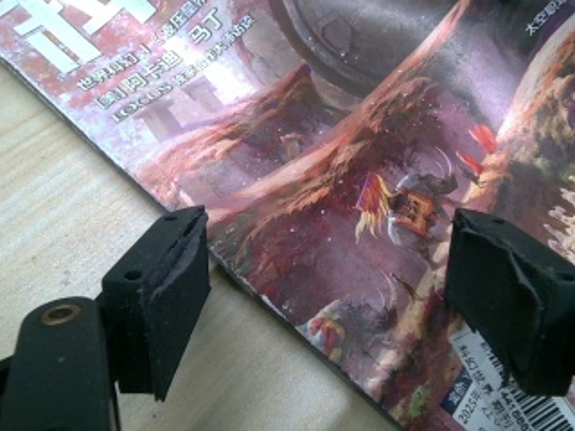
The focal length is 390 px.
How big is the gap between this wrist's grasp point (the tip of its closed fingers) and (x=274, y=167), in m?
0.03

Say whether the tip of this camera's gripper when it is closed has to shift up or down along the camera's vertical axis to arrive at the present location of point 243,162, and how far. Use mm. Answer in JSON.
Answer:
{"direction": "up", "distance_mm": 23}

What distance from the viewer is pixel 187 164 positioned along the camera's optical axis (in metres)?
0.12

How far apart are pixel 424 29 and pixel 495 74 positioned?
32 mm

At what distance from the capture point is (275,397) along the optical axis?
9.4 cm

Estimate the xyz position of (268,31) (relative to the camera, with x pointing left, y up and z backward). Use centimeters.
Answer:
(0.7, 6.9, -14.7)

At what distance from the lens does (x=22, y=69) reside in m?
0.13

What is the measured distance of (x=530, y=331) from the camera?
6.5 cm

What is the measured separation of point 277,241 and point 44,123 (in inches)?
3.37

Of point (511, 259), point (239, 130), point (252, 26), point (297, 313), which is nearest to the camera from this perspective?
point (511, 259)

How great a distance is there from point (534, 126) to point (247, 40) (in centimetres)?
10.9

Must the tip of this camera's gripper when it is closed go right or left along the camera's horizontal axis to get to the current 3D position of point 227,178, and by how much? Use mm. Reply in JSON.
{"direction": "left", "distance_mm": 30}

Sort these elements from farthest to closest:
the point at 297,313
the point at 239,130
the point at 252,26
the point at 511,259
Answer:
1. the point at 252,26
2. the point at 239,130
3. the point at 297,313
4. the point at 511,259

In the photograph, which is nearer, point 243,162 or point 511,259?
point 511,259

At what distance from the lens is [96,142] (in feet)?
0.39

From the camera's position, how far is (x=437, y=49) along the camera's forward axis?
0.15 m

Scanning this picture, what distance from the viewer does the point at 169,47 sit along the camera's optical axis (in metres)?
0.14

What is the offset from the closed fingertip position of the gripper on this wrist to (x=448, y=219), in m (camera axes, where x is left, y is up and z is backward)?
(-0.036, 0.006, -0.003)

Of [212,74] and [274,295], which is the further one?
[212,74]

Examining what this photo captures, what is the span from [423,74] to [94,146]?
11.6 centimetres

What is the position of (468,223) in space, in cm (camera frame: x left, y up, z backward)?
(-4.0, -0.2, -8.5)

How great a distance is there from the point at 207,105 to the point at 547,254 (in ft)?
0.34

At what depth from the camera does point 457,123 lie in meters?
0.14

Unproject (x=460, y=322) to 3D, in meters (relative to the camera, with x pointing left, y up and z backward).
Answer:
(-0.046, -0.028, -0.101)

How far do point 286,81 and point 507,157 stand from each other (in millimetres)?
80

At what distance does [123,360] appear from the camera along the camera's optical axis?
2.47 inches
